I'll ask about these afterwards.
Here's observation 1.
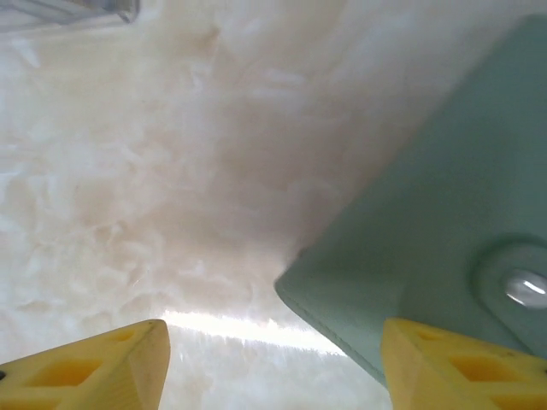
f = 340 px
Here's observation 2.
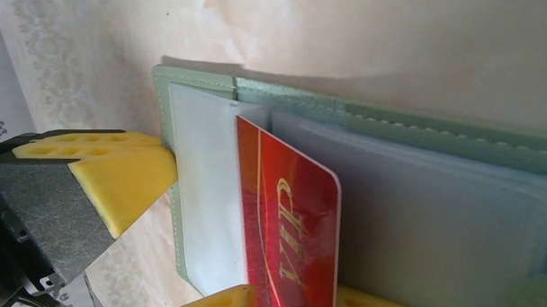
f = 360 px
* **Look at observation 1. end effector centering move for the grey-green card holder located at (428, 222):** right by 0.048 m and up by 0.023 m
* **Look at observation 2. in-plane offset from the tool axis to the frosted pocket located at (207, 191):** left by 0.033 m and up by 0.000 m
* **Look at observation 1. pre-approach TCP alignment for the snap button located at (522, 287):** right by 0.072 m and up by 0.010 m
